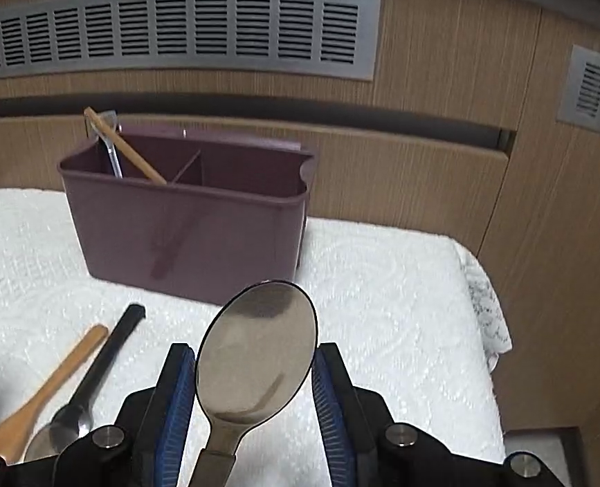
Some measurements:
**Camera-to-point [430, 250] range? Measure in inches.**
16.1 inches.

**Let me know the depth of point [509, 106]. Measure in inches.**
14.0 inches.

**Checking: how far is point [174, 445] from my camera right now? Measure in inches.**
3.4 inches.

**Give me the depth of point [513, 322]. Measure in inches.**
20.1 inches.

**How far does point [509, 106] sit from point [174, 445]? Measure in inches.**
15.5 inches.

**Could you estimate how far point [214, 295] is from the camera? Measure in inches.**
12.6 inches.

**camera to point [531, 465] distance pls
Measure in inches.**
2.7 inches.

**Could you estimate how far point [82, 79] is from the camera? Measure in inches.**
14.4 inches.

